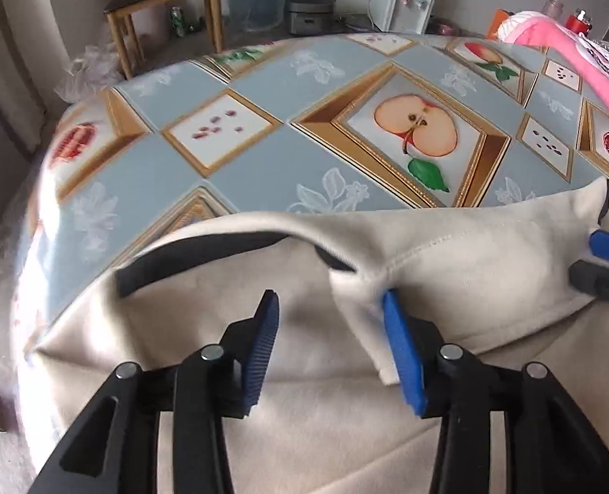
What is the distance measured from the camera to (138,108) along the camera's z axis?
206 mm

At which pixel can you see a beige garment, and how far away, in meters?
(451, 265), 0.120 meters

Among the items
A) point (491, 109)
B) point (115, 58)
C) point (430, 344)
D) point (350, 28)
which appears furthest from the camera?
point (350, 28)

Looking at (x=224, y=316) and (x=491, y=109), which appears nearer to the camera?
(x=224, y=316)

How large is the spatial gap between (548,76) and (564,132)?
0.133 m

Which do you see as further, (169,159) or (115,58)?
(115,58)

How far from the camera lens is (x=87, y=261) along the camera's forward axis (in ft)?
0.480

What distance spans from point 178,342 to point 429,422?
0.372 ft

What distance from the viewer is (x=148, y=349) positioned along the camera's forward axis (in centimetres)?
11.5

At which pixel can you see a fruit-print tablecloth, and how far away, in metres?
(252, 178), 0.175 metres

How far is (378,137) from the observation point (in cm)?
19.2

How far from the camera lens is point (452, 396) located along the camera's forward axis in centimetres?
6.0

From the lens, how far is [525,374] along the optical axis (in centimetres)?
5.9

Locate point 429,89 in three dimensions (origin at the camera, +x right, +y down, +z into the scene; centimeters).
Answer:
(11.1, -14.1, 22.1)

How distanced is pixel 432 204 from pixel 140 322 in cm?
17.3

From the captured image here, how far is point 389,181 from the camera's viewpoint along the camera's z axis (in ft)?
0.575

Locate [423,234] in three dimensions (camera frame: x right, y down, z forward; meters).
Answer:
(0.052, -0.005, 0.123)

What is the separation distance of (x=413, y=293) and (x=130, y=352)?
12.7 cm

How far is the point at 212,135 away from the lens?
0.190 m
